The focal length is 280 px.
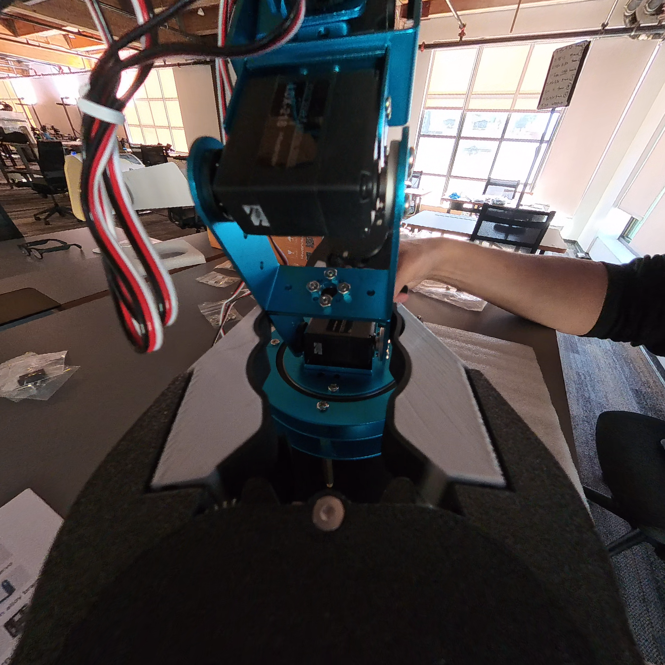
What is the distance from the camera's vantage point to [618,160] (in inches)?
154.17

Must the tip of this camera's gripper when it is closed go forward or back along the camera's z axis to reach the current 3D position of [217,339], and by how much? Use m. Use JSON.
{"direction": "forward", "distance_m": 0.180}

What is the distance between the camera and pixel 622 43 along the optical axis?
11.828 feet

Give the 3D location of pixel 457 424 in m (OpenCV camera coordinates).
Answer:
(0.033, 0.024, 0.073)

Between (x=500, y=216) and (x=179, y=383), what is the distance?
94.52 inches

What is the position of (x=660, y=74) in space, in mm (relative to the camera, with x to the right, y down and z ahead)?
(4075, -3205, 3468)

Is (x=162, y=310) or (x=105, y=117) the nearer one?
(x=105, y=117)

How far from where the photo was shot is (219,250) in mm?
592

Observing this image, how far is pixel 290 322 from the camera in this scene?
148 mm

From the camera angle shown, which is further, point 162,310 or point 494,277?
point 494,277

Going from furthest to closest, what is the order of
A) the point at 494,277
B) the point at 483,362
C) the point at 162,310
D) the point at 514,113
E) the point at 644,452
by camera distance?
1. the point at 514,113
2. the point at 644,452
3. the point at 494,277
4. the point at 483,362
5. the point at 162,310

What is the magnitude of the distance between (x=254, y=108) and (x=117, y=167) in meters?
0.039

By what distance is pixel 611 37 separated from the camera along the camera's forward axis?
3643mm

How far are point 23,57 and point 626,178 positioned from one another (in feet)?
32.693

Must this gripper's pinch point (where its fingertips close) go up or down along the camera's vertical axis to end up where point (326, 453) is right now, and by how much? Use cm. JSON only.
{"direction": "down", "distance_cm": 8.2}

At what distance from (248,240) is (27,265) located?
1547 mm

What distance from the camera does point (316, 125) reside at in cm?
7.1

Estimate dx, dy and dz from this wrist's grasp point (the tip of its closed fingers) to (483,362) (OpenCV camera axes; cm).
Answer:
(17.2, 4.9, 16.5)

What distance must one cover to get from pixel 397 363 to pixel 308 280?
0.178 feet

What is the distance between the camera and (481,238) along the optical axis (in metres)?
2.130

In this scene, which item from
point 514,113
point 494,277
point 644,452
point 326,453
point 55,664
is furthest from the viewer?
point 514,113

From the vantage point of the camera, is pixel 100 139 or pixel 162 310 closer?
pixel 100 139

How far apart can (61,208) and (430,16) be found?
6.322 meters

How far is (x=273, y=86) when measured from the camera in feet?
0.250

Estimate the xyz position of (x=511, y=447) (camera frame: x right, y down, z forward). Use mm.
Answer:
(43, 28, 68)

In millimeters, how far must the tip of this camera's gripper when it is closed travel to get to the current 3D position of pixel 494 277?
295

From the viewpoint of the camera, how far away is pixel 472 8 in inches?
159.72
